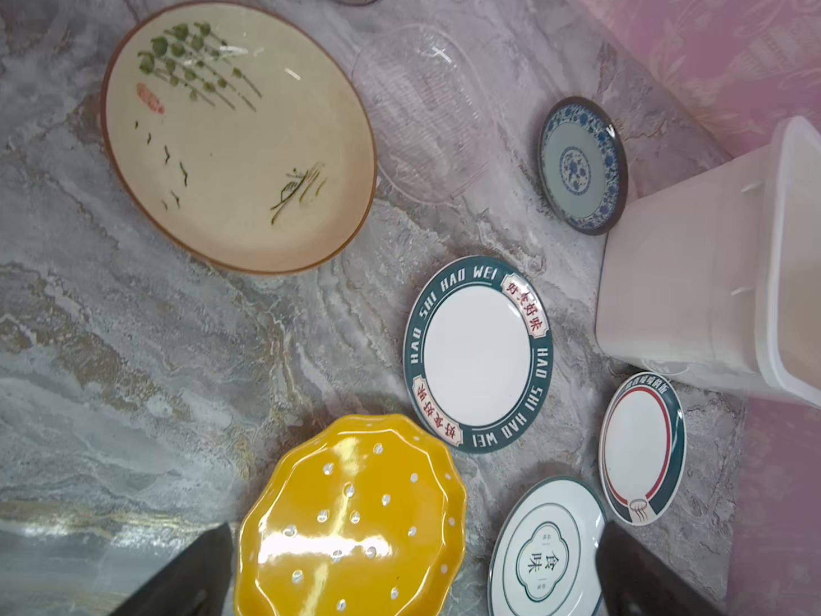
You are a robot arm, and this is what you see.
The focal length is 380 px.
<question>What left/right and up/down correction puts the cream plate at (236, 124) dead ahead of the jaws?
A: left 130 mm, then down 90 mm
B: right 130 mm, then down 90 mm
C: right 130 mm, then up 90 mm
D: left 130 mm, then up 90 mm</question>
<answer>D</answer>
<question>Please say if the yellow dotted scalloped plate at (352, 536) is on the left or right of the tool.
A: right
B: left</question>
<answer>B</answer>
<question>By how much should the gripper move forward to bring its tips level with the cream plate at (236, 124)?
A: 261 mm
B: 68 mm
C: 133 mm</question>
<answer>A</answer>
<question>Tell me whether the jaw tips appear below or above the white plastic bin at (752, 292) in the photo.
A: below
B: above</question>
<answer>A</answer>
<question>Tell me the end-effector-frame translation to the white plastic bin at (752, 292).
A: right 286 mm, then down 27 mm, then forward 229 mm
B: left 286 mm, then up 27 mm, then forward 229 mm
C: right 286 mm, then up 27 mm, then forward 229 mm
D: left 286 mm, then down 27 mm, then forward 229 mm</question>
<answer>A</answer>
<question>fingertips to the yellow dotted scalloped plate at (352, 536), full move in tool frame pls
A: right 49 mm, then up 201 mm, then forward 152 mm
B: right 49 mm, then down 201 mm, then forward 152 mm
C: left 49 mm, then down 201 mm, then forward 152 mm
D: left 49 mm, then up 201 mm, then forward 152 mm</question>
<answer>C</answer>
